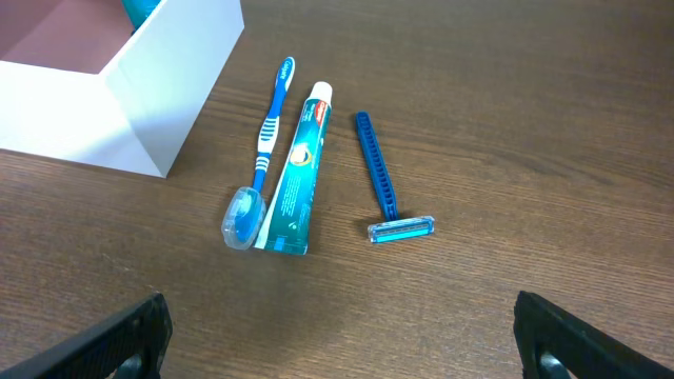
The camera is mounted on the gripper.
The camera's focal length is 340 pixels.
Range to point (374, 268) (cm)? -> 22.0 cm
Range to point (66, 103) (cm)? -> 18.9 cm
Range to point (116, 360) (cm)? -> 7.4 cm
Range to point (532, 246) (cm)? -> 23.5 cm
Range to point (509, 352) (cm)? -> 19.8 cm
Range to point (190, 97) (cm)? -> 25.8 cm
